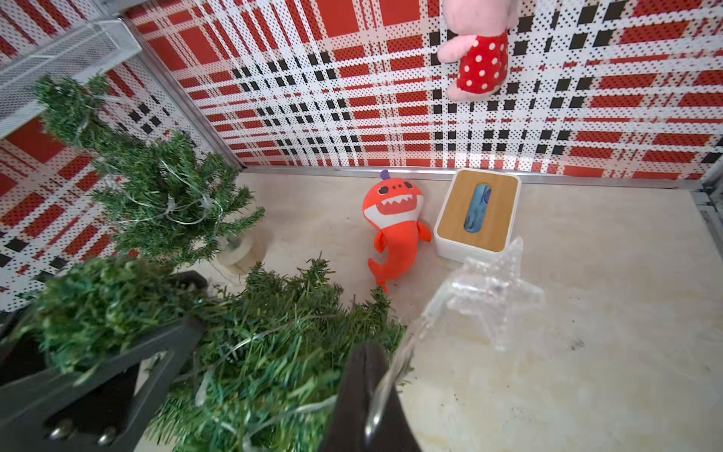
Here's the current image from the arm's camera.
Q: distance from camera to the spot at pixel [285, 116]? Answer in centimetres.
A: Depth: 68.9 centimetres.
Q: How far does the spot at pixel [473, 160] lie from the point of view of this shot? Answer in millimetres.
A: That's 636 millimetres.
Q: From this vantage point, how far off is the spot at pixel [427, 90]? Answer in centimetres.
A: Its depth is about 53.4 centimetres.
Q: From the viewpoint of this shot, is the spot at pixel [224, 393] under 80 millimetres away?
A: no
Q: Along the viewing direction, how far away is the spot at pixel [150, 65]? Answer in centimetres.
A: The camera is 64.4 centimetres from the spot at pixel [150, 65].
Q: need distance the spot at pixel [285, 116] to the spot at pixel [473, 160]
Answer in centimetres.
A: Roughly 50.7 centimetres.
